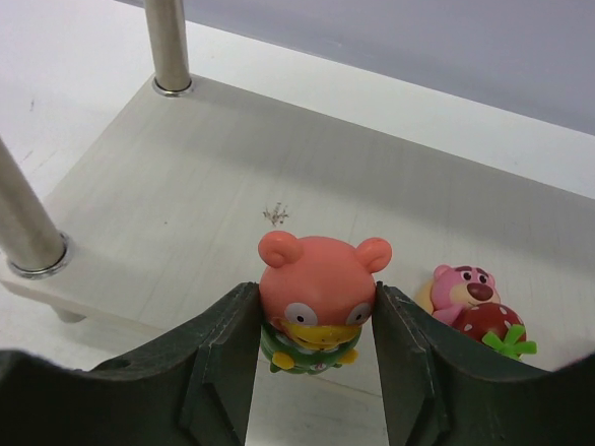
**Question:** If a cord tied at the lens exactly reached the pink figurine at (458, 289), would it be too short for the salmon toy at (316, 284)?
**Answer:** No

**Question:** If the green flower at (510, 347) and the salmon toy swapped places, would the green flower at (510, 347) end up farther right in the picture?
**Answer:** No

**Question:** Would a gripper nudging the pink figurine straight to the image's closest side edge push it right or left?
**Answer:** Right

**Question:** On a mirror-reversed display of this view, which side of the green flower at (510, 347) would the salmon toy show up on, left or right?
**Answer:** Right

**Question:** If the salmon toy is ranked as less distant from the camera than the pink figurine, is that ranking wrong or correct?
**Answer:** Correct

